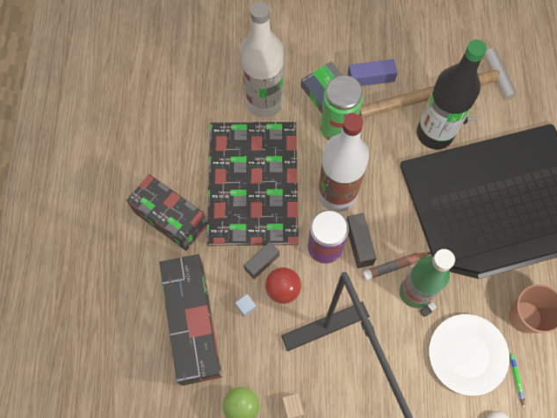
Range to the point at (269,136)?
1.30 meters
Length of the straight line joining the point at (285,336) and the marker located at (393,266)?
0.23 meters
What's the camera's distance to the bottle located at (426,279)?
1.05 meters
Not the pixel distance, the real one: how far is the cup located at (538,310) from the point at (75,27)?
1.08 meters
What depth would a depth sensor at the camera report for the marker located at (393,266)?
1.21 meters
